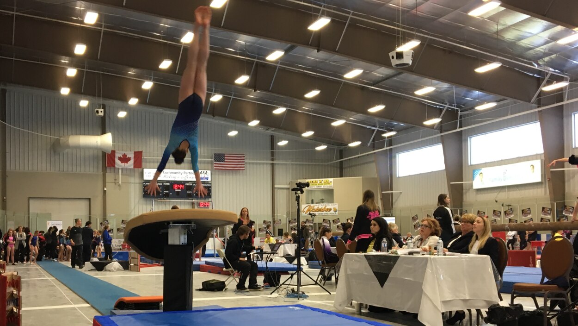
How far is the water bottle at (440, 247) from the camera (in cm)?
522.7
